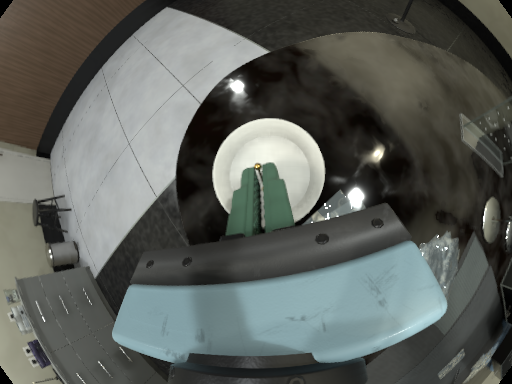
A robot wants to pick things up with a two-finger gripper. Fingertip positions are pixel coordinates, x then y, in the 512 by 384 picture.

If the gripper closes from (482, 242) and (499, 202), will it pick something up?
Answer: Yes

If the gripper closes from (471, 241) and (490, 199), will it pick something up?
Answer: No

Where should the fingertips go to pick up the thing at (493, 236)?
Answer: [[485, 196], [495, 242]]

